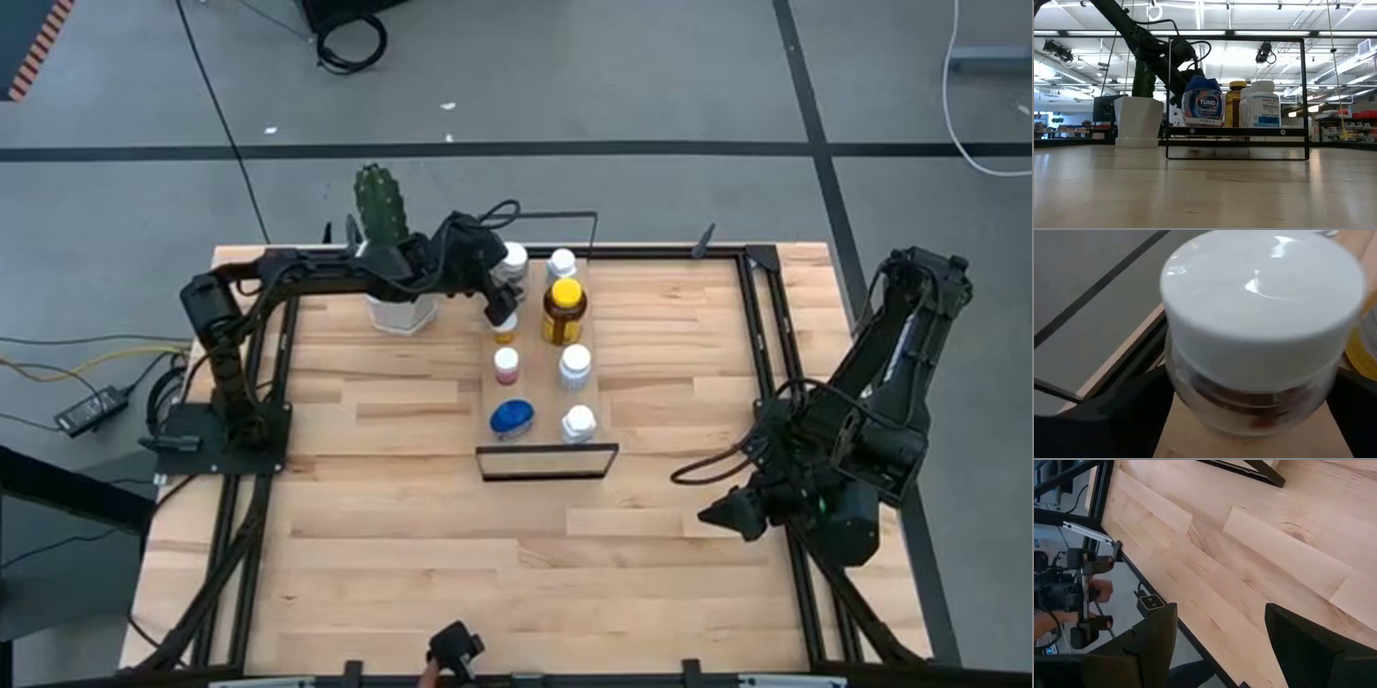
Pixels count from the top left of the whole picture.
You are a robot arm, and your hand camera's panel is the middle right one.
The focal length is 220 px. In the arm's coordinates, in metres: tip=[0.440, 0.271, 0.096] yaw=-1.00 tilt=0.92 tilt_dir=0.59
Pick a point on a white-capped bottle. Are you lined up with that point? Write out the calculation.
White-capped bottle: pixel (1259, 327)
Where the gripper would land if it went straight down: (1253, 375)
Gap right in the picture ≈ -0.002 m
Gap up in the picture ≈ -0.012 m (measured parallel to the ground, though from here the point appears above the landing spot)
Picture right, in the arm's axes = (cos(yaw), sin(yaw)) = (cos(-1.00), sin(-1.00)) = (0.540, -0.841)
Picture up, in the arm's axes = (-sin(yaw), cos(yaw)) = (0.841, 0.540)
Move = gap right × picture right + gap up × picture up = -0.002 × (0.540, -0.841) + (-0.012) × (0.841, 0.540) = (-0.011, -0.005) m
Target = tip + move = (0.440, 0.271) + (-0.011, -0.005) = (0.429, 0.266) m
Distance to move = √((-0.011)² + (-0.005)²) = 0.012 m
Lined up (within 0.02 m)? 0.012 < 0.02, so yes
